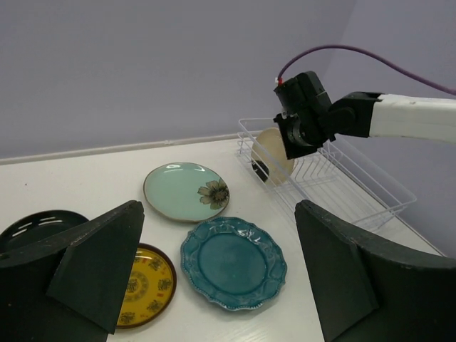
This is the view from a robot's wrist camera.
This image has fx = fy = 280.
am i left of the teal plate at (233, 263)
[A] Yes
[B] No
[A] Yes
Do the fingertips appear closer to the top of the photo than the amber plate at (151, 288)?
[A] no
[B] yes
[B] yes
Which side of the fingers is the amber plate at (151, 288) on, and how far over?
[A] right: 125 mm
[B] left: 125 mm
[B] left: 125 mm
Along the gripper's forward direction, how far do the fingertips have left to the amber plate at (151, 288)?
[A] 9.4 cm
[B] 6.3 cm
[B] 6.3 cm
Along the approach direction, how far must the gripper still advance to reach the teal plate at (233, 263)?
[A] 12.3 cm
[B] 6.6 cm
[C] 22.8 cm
[A] 12.3 cm
